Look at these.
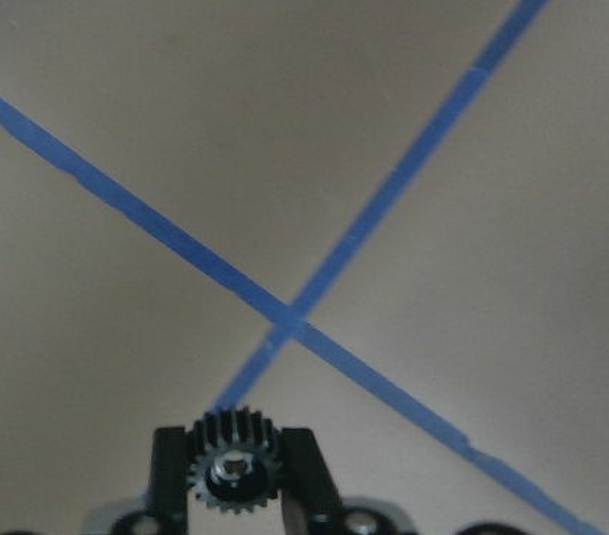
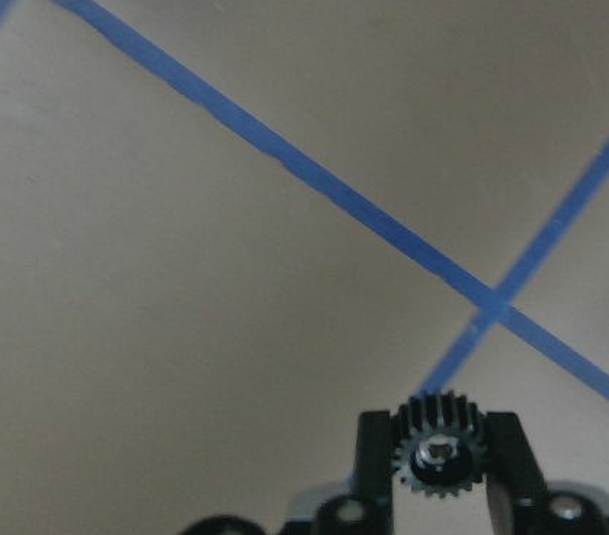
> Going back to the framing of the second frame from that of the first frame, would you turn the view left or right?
left
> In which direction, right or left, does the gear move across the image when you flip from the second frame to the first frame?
left
